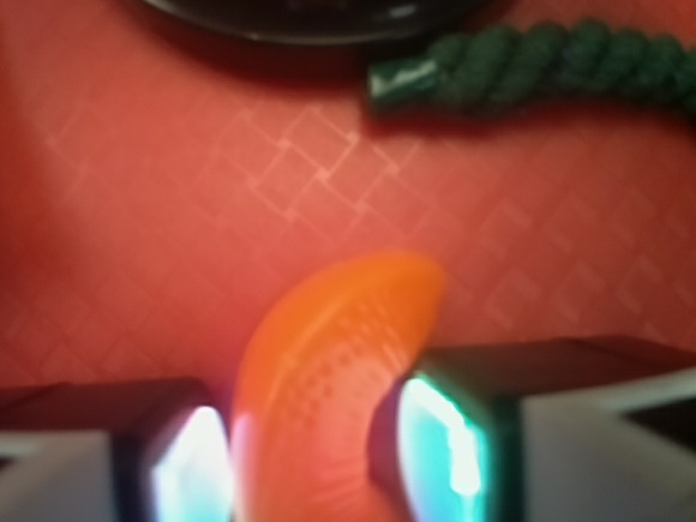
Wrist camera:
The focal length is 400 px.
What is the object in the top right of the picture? A dark green twisted rope
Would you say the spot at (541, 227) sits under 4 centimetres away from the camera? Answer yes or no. no
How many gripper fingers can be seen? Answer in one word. Two
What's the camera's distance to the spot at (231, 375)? 6.2 centimetres
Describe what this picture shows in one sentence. A close view of a red surface with a woven pattern, with a curved orange object between two gripper fingers, a piece of dark green rope and part of a shiny black object.
